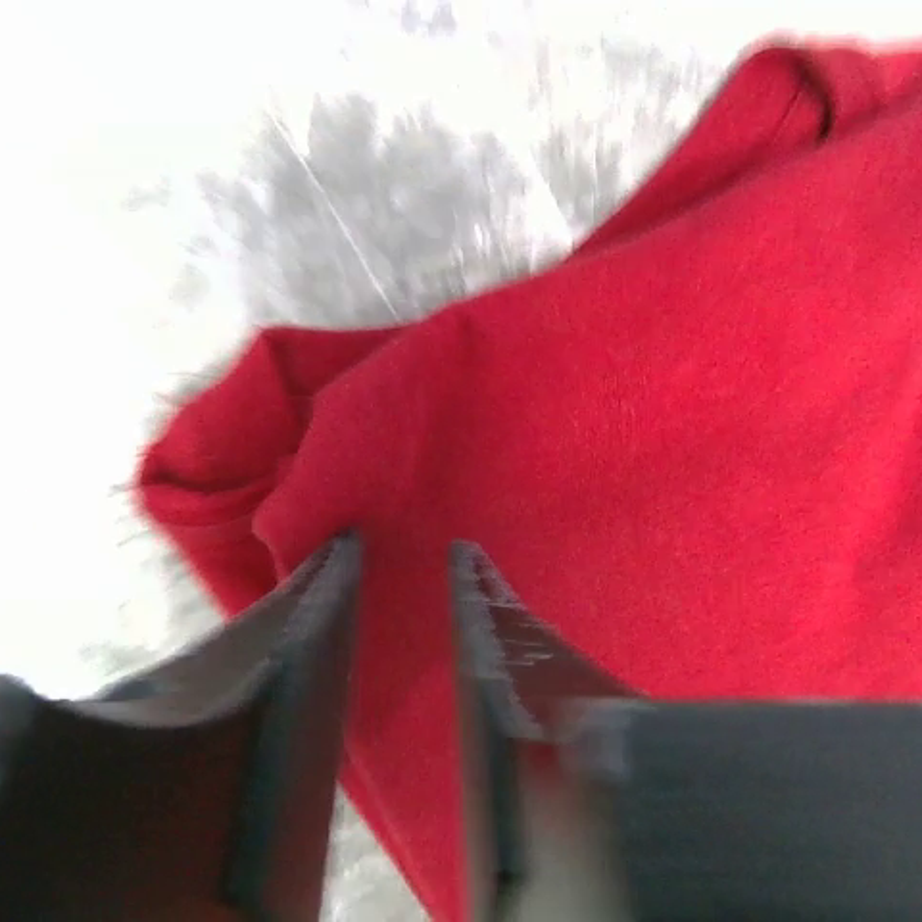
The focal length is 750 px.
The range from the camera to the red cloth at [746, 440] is 0.193m.
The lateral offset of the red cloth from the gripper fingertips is 0.086m right.
